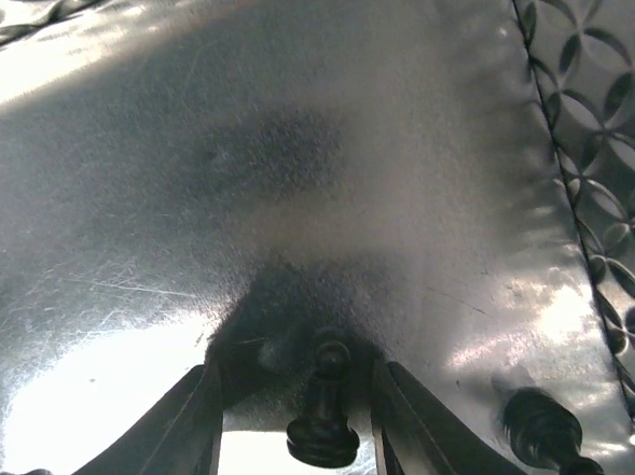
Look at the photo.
Starting from the current fingertip position, how should the arm move in the gripper frame to reach the black pawn at (x=322, y=442) in meters? Leave out the unit. Positive means right and up and forward.
Answer:
[+0.005, -0.008, -0.008]
